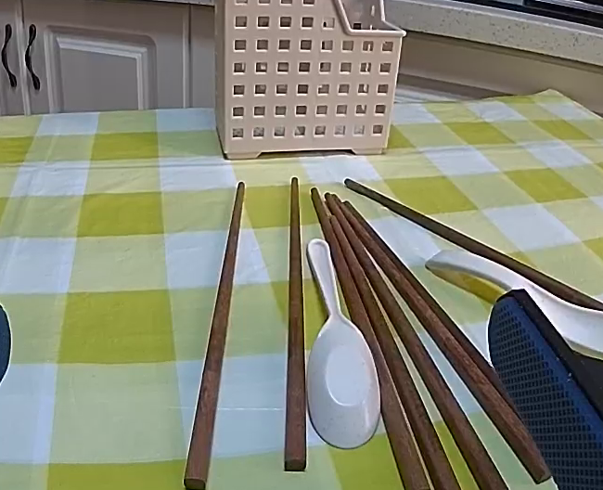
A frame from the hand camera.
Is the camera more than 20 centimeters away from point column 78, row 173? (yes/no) Yes.
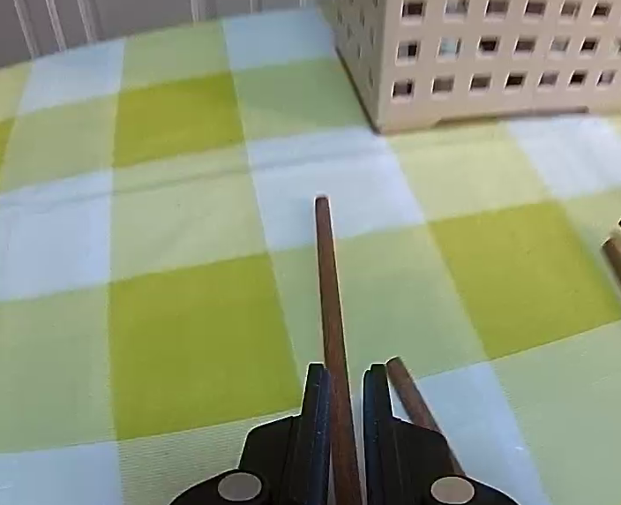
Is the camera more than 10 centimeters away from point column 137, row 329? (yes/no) Yes.
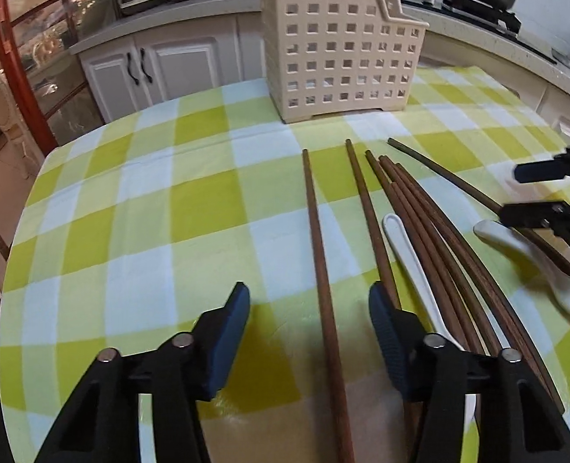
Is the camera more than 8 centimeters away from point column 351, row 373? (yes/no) Yes.
